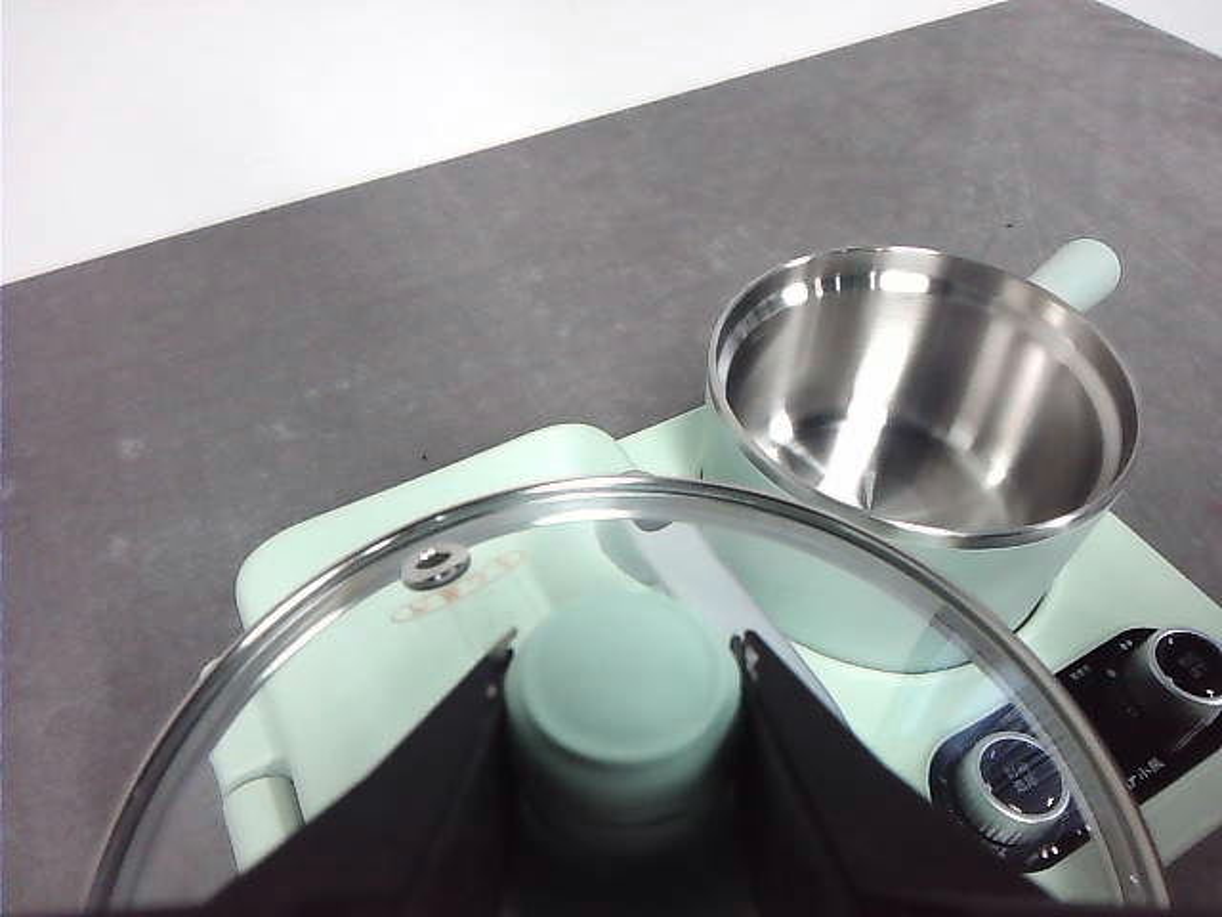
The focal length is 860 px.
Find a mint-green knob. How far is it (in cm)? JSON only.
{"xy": [621, 686], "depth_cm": 10.4}
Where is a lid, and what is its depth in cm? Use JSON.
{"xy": [554, 669], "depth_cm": 10.6}
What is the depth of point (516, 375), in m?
0.530
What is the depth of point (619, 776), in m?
0.097
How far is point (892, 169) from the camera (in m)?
0.685
